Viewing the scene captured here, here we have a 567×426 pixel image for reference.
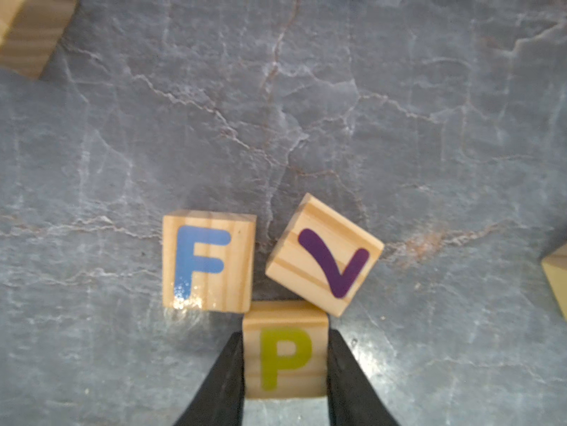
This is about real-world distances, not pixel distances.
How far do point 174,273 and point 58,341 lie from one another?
6.5cm

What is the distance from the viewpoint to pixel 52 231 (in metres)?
0.088

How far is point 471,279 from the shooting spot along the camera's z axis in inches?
3.91

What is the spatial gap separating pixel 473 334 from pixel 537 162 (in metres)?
0.069

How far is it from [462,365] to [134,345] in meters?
0.139

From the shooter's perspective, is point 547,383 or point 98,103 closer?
point 98,103

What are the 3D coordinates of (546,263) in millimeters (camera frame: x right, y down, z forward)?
(105, 19, 97)

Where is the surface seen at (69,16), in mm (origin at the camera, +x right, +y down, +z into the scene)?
(-72, -62, 78)

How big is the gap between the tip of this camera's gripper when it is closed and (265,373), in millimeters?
13

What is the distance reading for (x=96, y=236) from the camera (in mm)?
89

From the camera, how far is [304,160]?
0.089m

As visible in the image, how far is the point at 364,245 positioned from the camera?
8.1cm

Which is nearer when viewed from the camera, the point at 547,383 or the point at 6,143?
the point at 6,143

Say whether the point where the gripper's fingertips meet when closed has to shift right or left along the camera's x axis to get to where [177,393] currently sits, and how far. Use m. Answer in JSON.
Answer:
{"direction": "left", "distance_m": 0.043}

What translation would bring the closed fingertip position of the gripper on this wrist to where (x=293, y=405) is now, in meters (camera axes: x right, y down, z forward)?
(0.006, 0.029, 0.008)

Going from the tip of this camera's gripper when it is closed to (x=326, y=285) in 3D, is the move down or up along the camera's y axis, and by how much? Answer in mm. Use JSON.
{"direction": "up", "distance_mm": 26}

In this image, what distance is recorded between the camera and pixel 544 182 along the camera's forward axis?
9.5 cm

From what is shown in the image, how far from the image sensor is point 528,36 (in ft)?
0.285

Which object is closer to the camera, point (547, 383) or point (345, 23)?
point (345, 23)

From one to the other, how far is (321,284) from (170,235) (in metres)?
0.052

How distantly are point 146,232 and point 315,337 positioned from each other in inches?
2.83

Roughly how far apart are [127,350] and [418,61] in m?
0.153

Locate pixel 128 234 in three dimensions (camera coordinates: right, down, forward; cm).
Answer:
(-5.9, 0.8, 9.0)

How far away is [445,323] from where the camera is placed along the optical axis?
0.102m

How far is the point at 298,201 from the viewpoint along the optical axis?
0.300 feet
